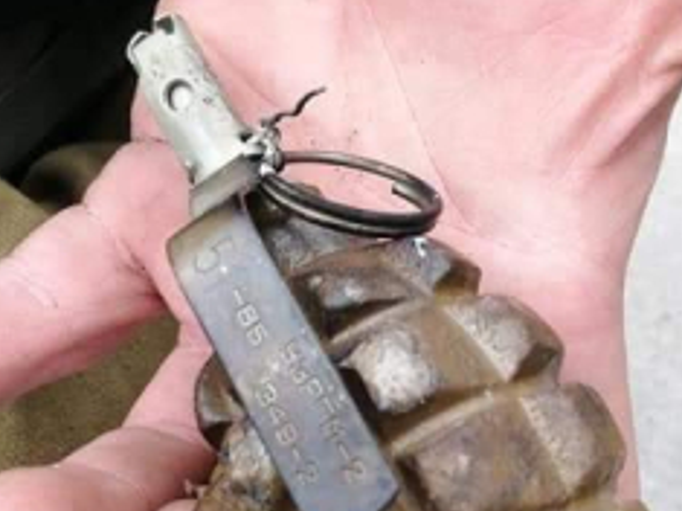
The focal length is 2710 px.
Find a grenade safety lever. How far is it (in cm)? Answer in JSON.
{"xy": [256, 285], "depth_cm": 42.2}
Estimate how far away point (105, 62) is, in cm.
56.1
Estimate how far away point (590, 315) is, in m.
0.470
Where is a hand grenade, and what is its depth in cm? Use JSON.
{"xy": [399, 445], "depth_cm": 42.1}
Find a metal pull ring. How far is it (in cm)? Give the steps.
Pixel: (352, 213)
Edges: (259, 175), (439, 213)
Apparent span = √((439 - 259)² + (213 - 175)²) = 184 px
Real span ≈ 3.0 cm
Distance from the camera = focal length · real span / apparent span = 2710 · 3.0 / 184 = 44.2 cm
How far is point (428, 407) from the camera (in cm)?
42.2
